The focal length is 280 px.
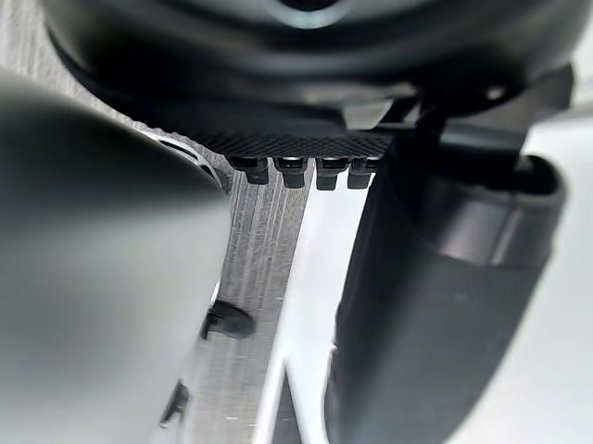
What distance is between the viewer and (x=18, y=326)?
60 millimetres

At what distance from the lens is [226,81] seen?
48mm

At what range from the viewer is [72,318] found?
0.072 meters

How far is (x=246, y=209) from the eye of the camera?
602 mm

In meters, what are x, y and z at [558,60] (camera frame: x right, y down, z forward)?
(0.038, -0.027, 0.041)

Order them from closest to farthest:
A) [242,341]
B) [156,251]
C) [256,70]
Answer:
1. [256,70]
2. [156,251]
3. [242,341]

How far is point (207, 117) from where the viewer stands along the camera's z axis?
0.059 metres

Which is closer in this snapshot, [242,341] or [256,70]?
[256,70]

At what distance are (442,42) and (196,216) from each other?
10.9 centimetres

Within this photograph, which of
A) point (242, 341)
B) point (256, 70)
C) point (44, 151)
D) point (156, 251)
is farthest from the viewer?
point (242, 341)

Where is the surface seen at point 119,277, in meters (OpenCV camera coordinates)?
(-0.058, 0.013, 0.084)

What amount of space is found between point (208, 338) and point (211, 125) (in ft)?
2.243

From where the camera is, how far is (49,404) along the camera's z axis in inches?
2.78

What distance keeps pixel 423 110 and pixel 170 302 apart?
111mm

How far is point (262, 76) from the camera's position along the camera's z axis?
0.153 feet

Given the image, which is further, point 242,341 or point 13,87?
point 242,341

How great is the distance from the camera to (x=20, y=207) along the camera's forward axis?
6.0 cm

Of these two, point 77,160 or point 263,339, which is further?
point 263,339

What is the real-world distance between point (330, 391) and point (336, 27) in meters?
0.073

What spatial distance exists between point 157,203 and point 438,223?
0.091m

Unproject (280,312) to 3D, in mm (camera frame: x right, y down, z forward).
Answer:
(-70, 185, 675)

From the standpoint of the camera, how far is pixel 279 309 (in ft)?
2.202
